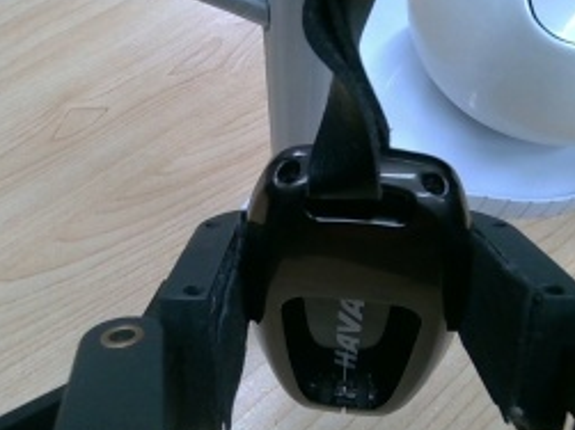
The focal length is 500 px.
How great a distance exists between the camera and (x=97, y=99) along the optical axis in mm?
259

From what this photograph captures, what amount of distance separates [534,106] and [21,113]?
0.785ft

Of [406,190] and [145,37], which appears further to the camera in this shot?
[145,37]

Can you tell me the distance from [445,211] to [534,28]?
4.26 inches

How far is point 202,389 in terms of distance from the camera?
7.6 cm

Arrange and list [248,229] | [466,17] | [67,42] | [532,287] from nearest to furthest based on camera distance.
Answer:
[532,287], [248,229], [466,17], [67,42]

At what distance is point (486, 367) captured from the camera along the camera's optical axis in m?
0.08

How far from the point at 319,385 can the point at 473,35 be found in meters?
0.14

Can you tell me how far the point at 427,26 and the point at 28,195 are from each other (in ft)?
0.63

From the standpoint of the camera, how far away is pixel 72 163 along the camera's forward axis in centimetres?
24.2

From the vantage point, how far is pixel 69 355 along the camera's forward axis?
0.20m

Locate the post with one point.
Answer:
(296, 74)

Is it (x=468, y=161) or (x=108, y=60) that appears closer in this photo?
(x=468, y=161)

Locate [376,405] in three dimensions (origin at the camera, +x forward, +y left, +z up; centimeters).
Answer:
(11.3, -2.1, -4.4)

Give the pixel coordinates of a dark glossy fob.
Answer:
(353, 232)

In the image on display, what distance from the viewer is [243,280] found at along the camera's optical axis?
0.10m

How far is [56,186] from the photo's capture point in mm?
235

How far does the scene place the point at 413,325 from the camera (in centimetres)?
9.6

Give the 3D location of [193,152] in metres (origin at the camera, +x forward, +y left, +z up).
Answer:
(0.245, 0.046, 0.031)
